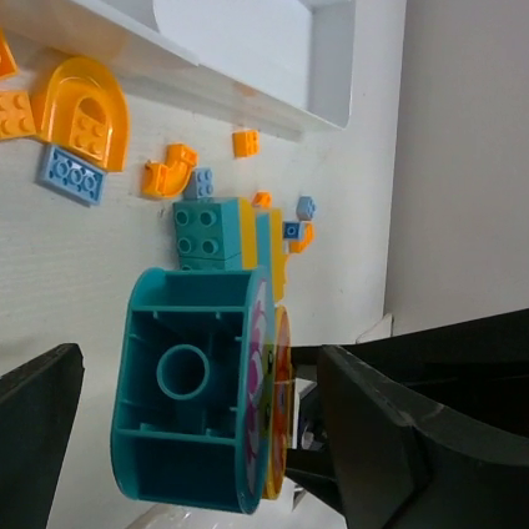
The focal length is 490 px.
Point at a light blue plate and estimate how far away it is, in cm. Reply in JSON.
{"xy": [72, 176], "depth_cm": 21.0}
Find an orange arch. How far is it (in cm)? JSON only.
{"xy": [87, 110], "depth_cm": 21.0}
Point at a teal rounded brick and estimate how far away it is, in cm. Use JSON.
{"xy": [189, 384], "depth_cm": 13.0}
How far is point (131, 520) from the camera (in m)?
0.277
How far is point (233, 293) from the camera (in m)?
0.130
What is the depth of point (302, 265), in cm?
45.3
